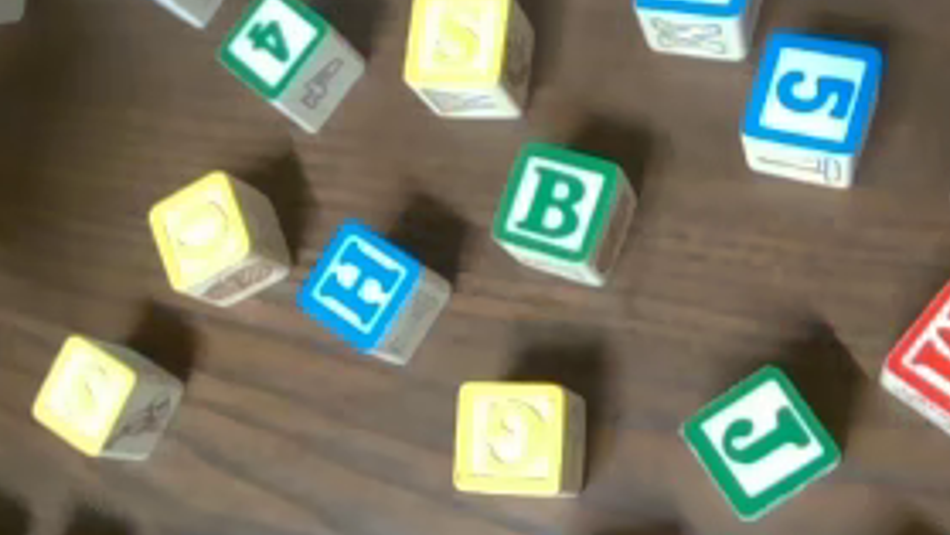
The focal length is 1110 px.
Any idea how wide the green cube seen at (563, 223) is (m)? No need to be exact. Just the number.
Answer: 0.04
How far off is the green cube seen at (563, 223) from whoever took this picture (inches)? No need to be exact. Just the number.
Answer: 12
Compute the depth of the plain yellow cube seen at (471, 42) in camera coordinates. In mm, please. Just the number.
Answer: 324
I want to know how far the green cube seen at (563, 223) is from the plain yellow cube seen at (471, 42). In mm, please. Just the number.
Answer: 63
